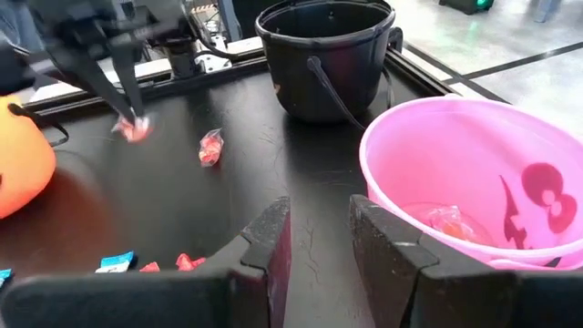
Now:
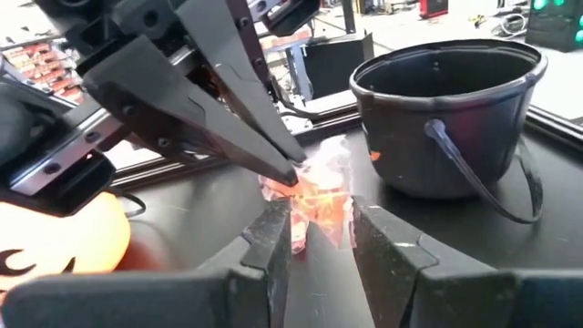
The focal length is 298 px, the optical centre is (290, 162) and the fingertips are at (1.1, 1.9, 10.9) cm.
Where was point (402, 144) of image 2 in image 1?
[294, 77]
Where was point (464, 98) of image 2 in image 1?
[334, 40]
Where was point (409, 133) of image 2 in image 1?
[298, 68]
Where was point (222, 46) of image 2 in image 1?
out of view
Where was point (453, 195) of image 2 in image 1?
[331, 119]
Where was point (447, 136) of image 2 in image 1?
[323, 70]
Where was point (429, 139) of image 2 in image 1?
[311, 73]
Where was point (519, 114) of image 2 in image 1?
[374, 54]
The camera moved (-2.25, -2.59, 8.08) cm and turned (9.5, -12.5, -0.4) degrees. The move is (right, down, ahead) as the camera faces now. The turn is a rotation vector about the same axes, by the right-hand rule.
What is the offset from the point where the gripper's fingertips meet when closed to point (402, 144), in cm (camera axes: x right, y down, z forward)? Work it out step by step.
Match in image 1: (294, 77)
Lens distortion: small
With the camera's turn undone = (294, 77) rotated by (-9.5, 12.5, 0.4) degrees = (360, 127)
Shift in x = 360 - 402 = -42 px
Pixels from centre = 360 - 290 = 70 px
Depth = (focal length · move right - pixels from centre · move ahead) / shift = (298 · (-2.25) - 70 · 8.08) / (-42) = (-670.5 - 565.6) / (-42) = -1236.1 / (-42) = 29.4 cm
Right of the camera = (x - centre x) · depth / focal length = (402 - 290) · 29.4 / 298 = 11.0 cm
Down from the camera = (y - centre y) · depth / focal length = (144 - 162) · 29.4 / 298 = -1.8 cm
Offset = (right, down, depth) - fingertips = (11.0, -1.8, 29.4) - (1.1, 1.9, 10.9) = (9.9, -3.7, 18.5) cm
Would the fingertips close on that exact spot? no
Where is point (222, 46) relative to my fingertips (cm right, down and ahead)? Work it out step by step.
Match in image 1: out of view, so can't triangulate
Depth by eye ≈ 11.7 cm
Right of the camera = (x - centre x) · depth / focal length = (222 - 290) · 11.7 / 298 = -2.7 cm
Down from the camera = (y - centre y) · depth / focal length = (46 - 162) · 11.7 / 298 = -4.6 cm
Offset = (right, down, depth) - fingertips = (-2.7, -4.6, 11.7) - (1.1, 1.9, 10.9) = (-3.8, -6.5, 0.8) cm
Would the fingertips close on that exact spot? no
